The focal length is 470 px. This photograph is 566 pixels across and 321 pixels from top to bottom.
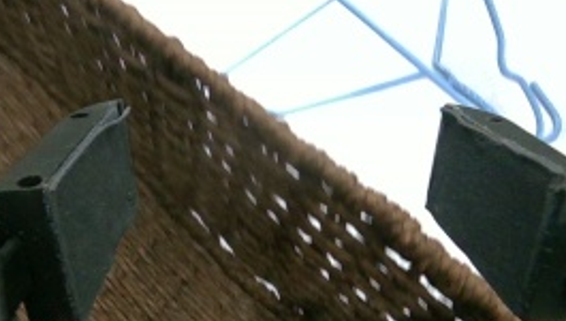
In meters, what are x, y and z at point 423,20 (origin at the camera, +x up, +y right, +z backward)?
(0.116, 0.116, -0.396)

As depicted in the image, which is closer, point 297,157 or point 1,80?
point 297,157

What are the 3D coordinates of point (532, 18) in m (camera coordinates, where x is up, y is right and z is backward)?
(0.125, 0.220, -0.425)

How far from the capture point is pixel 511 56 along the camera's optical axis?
0.391 metres

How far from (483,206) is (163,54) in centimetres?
11.6

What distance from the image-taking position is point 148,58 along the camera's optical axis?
6.75 inches

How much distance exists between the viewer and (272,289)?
228mm

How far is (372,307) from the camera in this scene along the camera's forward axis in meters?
0.172

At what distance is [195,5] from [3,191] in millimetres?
307

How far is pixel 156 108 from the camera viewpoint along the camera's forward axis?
193 mm

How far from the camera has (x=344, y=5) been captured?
387 millimetres

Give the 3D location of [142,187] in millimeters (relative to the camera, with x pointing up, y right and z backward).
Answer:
(-15, -79, -254)

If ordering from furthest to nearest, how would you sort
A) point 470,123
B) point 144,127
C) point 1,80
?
1. point 1,80
2. point 144,127
3. point 470,123

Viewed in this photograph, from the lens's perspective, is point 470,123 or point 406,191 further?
point 406,191

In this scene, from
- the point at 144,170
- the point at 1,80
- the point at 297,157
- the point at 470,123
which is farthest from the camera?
the point at 1,80

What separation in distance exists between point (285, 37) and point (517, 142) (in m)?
0.277

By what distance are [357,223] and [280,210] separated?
3.7 cm

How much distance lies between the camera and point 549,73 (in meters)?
0.388

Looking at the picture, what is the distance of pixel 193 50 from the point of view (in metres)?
0.326

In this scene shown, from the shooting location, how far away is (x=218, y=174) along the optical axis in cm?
19.2

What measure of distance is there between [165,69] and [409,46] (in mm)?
256

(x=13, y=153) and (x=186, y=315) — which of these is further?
(x=13, y=153)
